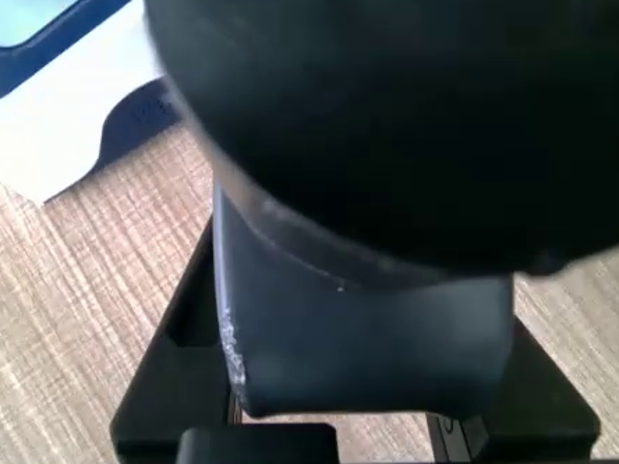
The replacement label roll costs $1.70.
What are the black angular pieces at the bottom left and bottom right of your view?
Probably parts of your gripper
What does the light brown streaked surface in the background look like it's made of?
Wood or wood-effect laminate
Depth of the point located at (16, 64) from the viewer? [cm] Number only.
11.8
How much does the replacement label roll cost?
The replacement label roll costs $1.70.
Can you measure the spot at (163, 251) to the spot at (50, 28)? [cm] Number only.
8.2
How far is the spot at (163, 251) from me, looking through this camera? [cm] Number only.
16.8
Let me know the depth of the spot at (615, 323). [cm] Number only.
16.6
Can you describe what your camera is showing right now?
A dark object with a big rounded black part fills much of the view above a light brown, wood-grain surface, with a blue and white item at the upper left.
